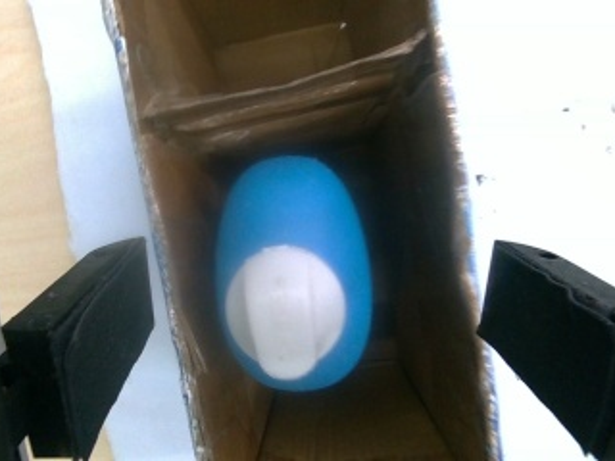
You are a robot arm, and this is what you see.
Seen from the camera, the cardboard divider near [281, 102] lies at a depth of 16.1 cm.
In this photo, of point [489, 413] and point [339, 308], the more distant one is point [489, 413].
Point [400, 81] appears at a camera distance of 16.1 cm.
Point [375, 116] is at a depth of 21.0 cm.
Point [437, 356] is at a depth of 18.3 cm.
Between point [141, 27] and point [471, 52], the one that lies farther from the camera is point [471, 52].
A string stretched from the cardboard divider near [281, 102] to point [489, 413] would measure 13.0 cm.
